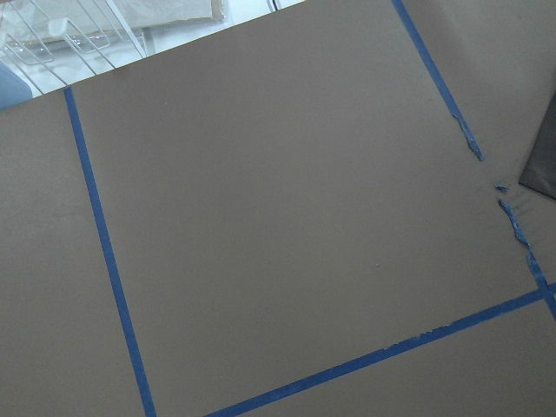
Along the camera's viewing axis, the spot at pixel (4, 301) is 16.8 inches out.
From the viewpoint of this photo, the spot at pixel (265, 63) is 18.5 inches away.
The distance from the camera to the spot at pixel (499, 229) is 16.2 inches.
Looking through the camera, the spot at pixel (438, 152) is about 17.1 inches away.
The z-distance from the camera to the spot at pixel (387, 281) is 16.0 inches.
